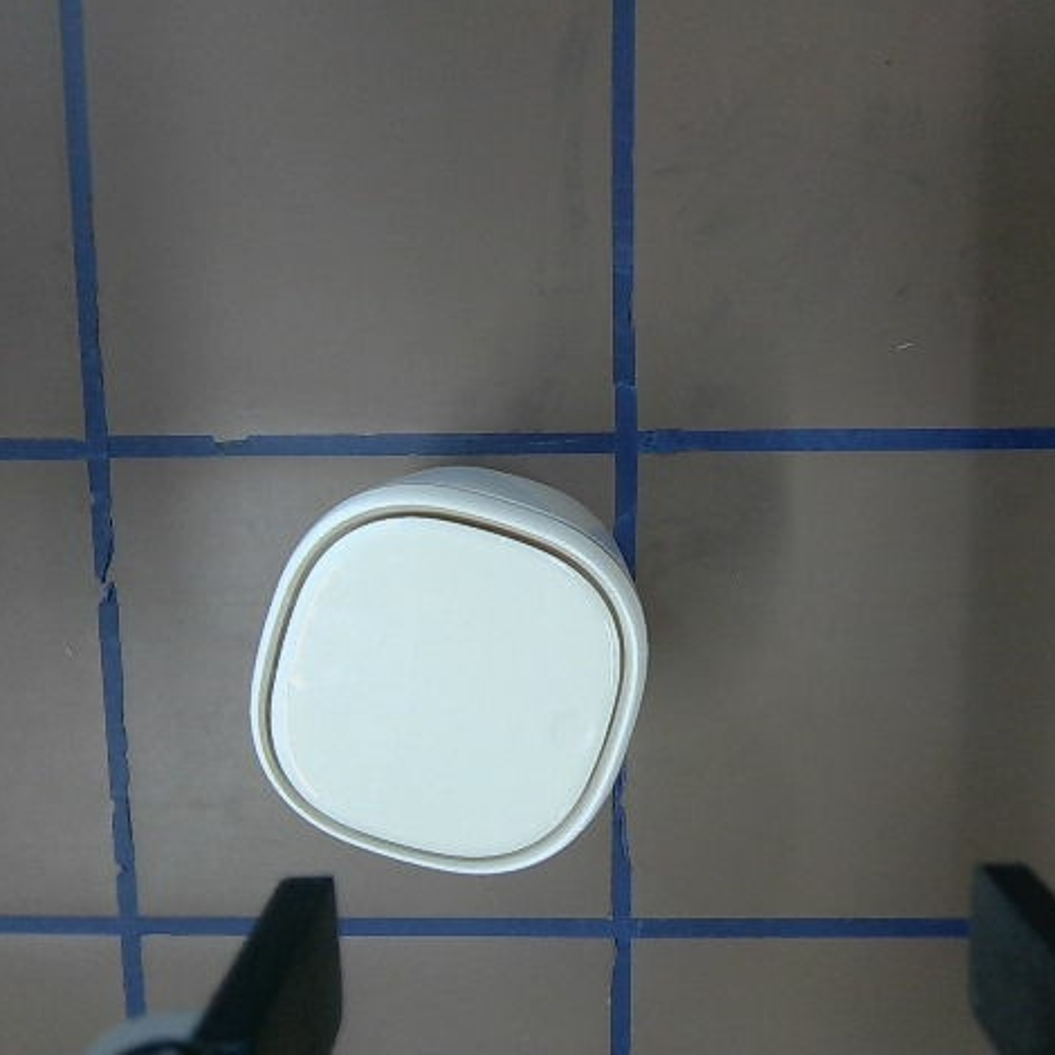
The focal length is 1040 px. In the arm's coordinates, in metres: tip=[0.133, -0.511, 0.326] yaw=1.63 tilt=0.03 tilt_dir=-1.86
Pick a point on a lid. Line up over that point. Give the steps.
Lid: pixel (438, 685)
Going straight down, the gripper lands at: (623, 642)
Error right in the image ≈ -0.063 m
Error up in the image ≈ -0.014 m
Image right, in the arm's axes = (cos(yaw), sin(yaw)) = (cos(1.63), sin(1.63)) = (-0.059, 0.998)
Image up, in the arm's axes = (-sin(yaw), cos(yaw)) = (-0.998, -0.059)
Move = error right * image right + error up * image up = -0.063 * (-0.059, 0.998) + (-0.014) * (-0.998, -0.059) = (0.018, -0.062) m
Target = tip + move = (0.133, -0.511) + (0.018, -0.062) = (0.151, -0.573) m
Distance to move = sqrt(0.018^2 + (-0.062)^2) = 0.065 m
Lined up before moving (within 0.02 m)? 0.065 >= 0.02, so no
